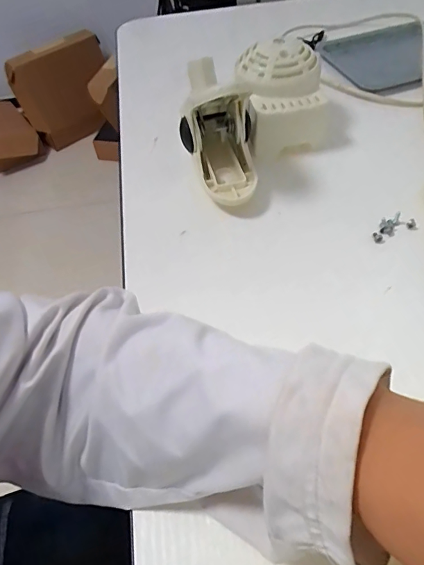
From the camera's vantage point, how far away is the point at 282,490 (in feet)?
0.55

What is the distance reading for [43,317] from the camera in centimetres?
24.7

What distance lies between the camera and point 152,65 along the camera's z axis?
0.81 meters

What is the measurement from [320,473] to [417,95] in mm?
458

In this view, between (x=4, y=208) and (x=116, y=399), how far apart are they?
144.8cm

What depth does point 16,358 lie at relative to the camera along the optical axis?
0.766 ft

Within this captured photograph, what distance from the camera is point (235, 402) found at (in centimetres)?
18.3

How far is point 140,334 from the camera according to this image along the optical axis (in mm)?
231

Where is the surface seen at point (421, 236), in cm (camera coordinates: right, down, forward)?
(17.2, -3.8, 36.1)

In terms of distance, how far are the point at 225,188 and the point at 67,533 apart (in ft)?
1.15

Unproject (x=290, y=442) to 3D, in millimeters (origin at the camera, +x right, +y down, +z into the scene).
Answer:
(29, 60, 163)

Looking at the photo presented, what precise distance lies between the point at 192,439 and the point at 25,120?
5.901ft

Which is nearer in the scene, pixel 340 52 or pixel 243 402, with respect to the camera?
pixel 243 402

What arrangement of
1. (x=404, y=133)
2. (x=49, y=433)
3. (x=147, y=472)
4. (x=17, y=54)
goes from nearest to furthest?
(x=147, y=472) < (x=49, y=433) < (x=404, y=133) < (x=17, y=54)

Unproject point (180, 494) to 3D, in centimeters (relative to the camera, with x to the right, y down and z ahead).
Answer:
(-1.6, 11.1, 22.9)

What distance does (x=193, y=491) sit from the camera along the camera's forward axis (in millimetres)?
224

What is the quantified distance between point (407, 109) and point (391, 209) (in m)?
0.16

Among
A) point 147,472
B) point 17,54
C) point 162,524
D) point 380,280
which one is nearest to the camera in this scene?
point 147,472

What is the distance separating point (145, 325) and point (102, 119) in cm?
150.9

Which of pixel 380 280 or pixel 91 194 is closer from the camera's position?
pixel 380 280

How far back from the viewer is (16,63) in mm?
1456

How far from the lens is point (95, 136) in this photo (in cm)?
158.5

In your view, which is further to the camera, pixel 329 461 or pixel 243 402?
pixel 243 402
